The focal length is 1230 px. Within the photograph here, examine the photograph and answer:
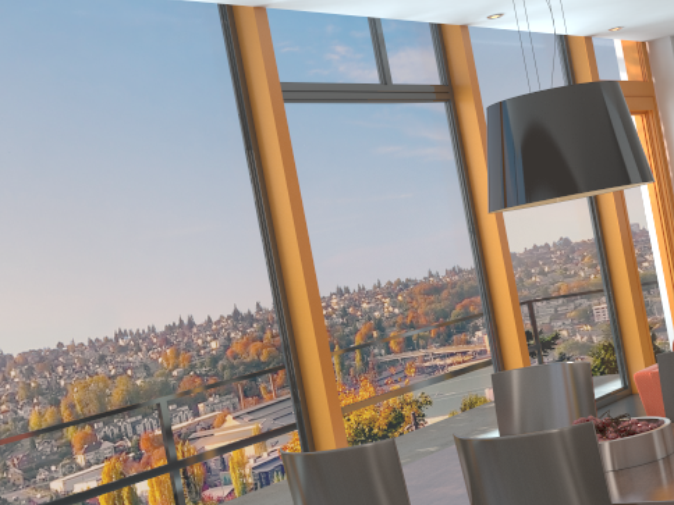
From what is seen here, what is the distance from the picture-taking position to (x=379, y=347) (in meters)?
8.10

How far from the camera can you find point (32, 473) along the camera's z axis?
5976 millimetres

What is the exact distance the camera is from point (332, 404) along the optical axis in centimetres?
737

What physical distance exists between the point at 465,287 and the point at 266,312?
2118 mm

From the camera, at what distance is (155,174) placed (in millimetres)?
6858

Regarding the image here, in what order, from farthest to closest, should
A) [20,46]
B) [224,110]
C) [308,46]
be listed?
[308,46], [224,110], [20,46]

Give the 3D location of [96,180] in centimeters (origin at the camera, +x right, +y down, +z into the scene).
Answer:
(-124, -37, 655)

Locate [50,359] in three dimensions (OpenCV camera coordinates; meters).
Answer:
(-1.39, 0.52, 6.16)

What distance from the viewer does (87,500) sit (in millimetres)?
6186

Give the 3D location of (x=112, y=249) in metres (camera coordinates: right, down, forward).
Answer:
(-1.16, -0.01, 6.55)

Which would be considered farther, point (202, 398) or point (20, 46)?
point (202, 398)

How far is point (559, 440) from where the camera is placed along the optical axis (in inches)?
131

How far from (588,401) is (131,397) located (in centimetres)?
262

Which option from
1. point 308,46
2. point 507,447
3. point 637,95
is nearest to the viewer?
point 507,447

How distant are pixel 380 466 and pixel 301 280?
3.65m

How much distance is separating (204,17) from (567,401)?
351cm

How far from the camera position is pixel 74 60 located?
6562 millimetres

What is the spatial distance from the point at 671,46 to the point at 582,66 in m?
1.35

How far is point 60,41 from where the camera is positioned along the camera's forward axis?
6515 millimetres

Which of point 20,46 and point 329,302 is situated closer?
point 20,46

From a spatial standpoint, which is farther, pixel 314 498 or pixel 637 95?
pixel 637 95

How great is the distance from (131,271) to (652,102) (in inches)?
256

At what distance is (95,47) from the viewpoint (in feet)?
21.9
